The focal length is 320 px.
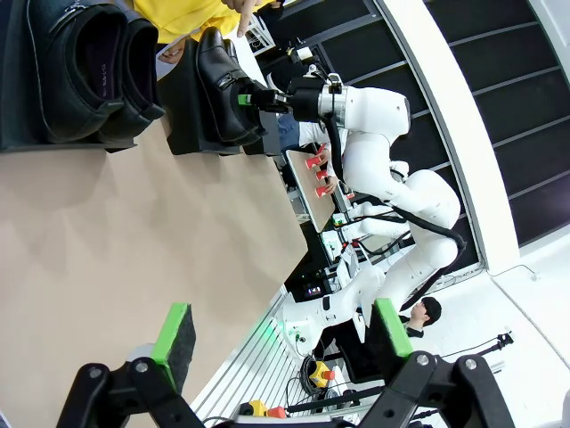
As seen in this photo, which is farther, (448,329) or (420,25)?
(420,25)

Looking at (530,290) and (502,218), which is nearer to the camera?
(530,290)

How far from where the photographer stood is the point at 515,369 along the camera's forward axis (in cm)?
203.0

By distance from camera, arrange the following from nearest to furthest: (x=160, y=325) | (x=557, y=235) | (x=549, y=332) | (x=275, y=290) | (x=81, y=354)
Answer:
(x=81, y=354) → (x=160, y=325) → (x=275, y=290) → (x=549, y=332) → (x=557, y=235)

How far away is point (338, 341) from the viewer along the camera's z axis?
2528mm

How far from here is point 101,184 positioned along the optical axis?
401 mm

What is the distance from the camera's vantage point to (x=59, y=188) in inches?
12.91

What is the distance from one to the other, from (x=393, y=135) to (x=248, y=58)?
1.21m

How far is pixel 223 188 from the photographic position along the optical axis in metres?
0.77

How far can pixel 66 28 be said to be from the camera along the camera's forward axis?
213 millimetres

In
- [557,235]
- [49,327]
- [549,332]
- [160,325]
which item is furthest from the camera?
[557,235]

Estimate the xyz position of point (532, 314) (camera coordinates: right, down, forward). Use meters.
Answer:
(2.588, 0.993, 2.568)

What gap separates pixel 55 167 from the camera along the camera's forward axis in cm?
33.0

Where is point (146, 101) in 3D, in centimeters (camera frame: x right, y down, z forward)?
(-14.6, -12.5, 30.6)

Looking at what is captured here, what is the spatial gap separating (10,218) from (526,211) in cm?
517.7

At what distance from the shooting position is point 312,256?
2217 millimetres

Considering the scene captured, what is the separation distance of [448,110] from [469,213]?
145.2 cm

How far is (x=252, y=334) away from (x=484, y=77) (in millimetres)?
4543

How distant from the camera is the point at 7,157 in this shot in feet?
0.86

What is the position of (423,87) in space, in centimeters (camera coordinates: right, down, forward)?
(193.2, -182.1, 395.7)

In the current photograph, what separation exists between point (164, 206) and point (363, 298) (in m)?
0.79

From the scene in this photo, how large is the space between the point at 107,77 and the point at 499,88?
15.917 feet

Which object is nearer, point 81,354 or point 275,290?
point 81,354
